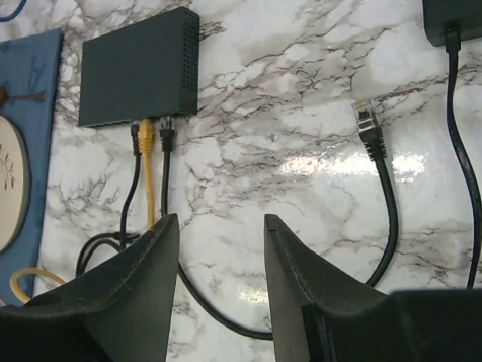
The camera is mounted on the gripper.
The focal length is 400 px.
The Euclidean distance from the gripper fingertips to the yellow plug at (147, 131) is 27 centimetres.
